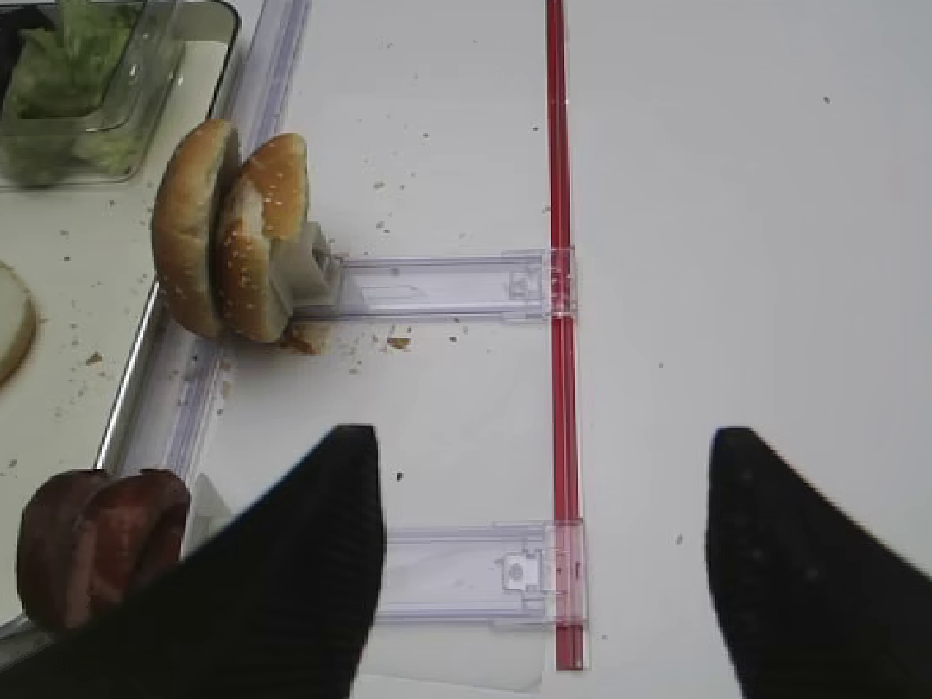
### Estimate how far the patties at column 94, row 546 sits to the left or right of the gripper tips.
Left: 14.4 centimeters

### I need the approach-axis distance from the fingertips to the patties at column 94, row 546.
12.1 centimeters

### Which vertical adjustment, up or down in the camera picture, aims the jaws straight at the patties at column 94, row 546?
Down

